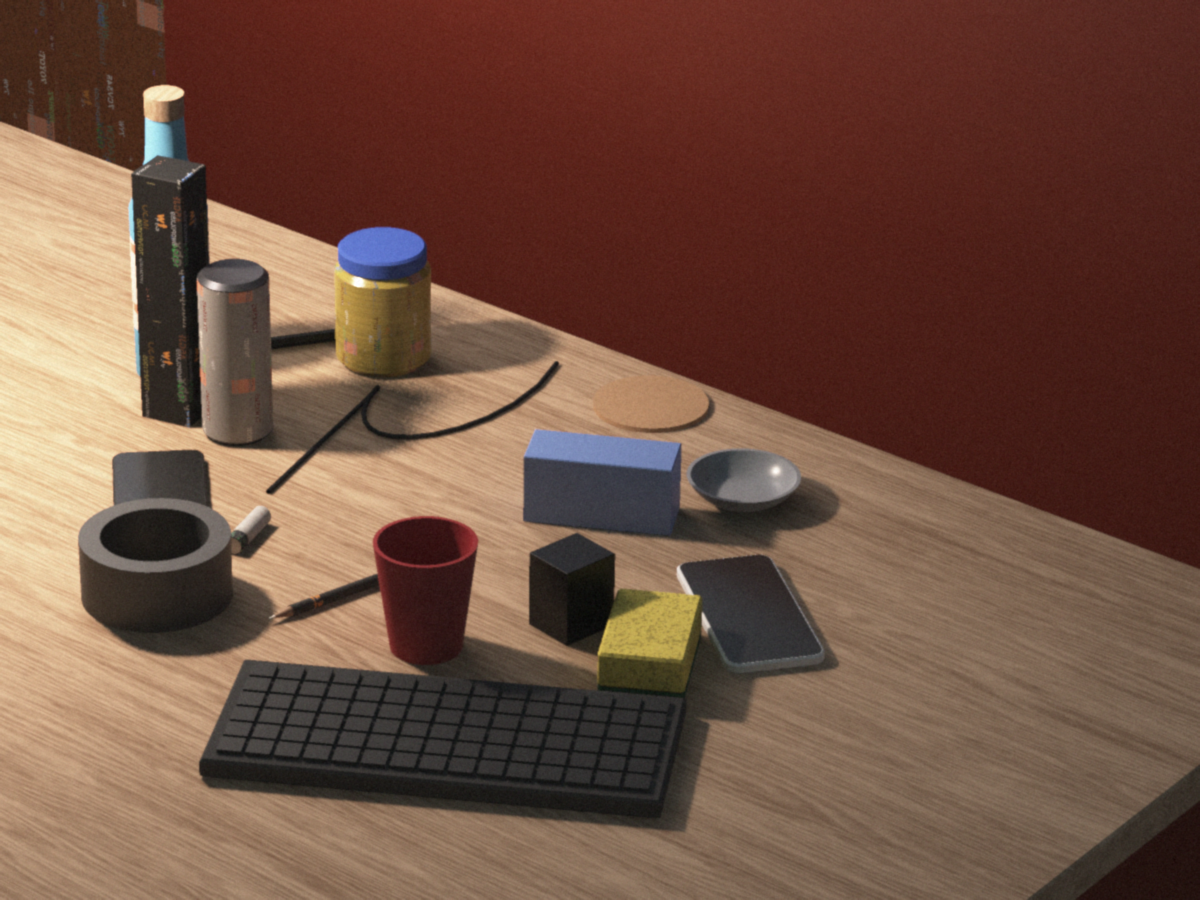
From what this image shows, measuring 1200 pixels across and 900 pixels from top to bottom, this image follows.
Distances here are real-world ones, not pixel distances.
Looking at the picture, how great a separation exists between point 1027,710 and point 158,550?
2.049 feet

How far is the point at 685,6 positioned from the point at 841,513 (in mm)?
586

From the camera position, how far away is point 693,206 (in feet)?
11.054

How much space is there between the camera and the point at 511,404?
303.1cm

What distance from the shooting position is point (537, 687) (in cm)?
263.9

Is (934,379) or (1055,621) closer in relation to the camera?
(1055,621)

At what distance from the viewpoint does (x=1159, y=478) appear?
124.18 inches

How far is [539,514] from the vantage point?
9.415 ft

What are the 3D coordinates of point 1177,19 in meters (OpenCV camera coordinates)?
(0.435, -0.324, 2.985)

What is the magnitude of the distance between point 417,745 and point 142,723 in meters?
0.192

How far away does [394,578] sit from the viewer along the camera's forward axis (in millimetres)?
2660

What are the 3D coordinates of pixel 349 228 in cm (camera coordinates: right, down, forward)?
(-23.1, -20.4, 365.4)

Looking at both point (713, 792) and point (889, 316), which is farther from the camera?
point (889, 316)

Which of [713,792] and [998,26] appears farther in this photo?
[998,26]

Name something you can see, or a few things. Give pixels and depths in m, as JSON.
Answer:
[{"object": "cup", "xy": [425, 586], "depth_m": 2.656}, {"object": "can", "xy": [235, 351], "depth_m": 2.931}]

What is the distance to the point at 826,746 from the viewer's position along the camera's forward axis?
2.611m

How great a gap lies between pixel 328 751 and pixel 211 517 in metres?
0.274

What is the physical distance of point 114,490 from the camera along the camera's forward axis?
9.488 feet
